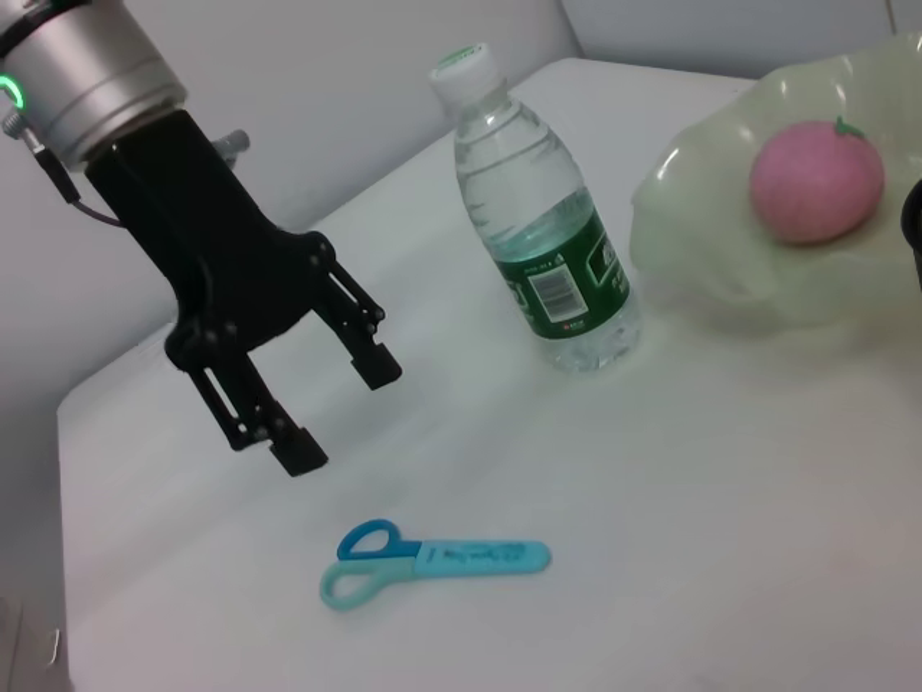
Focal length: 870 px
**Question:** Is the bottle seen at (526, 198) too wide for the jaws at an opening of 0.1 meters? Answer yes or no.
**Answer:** no

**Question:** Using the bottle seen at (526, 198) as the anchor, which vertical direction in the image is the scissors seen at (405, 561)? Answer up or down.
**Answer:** down

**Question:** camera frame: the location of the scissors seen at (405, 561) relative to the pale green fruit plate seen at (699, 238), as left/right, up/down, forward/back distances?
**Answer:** 0.158 meters to the left, 0.163 meters down and 0.070 meters back

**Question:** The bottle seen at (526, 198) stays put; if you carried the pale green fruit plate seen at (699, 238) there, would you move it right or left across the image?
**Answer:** left

